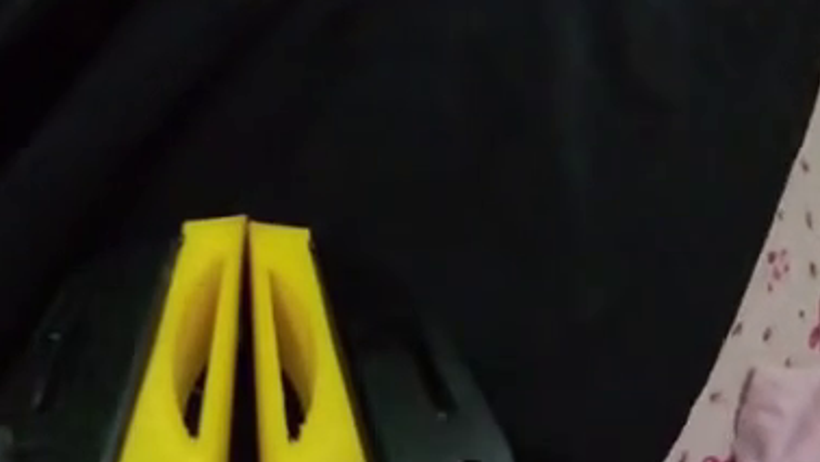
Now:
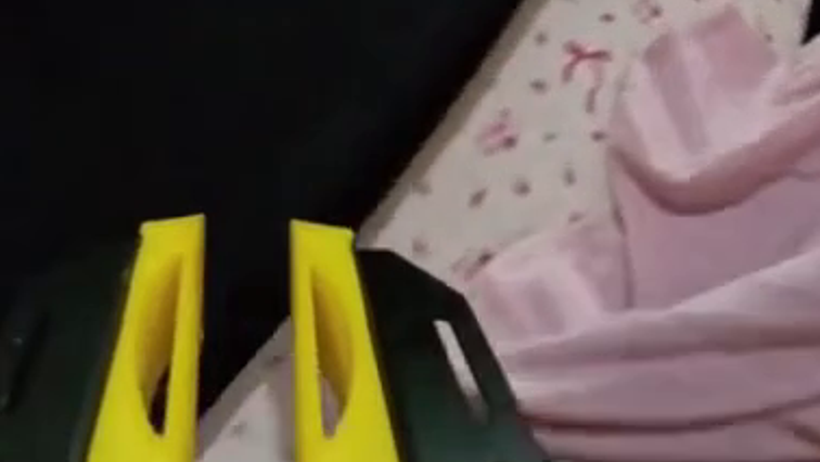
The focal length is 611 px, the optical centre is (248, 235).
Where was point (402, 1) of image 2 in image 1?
out of view
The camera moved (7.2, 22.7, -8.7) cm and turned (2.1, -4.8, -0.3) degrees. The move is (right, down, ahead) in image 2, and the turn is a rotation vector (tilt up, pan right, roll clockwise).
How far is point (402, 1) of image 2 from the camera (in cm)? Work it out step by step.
Match in image 1: out of view, so can't triangulate
Estimated depth ≈ 29.2 cm
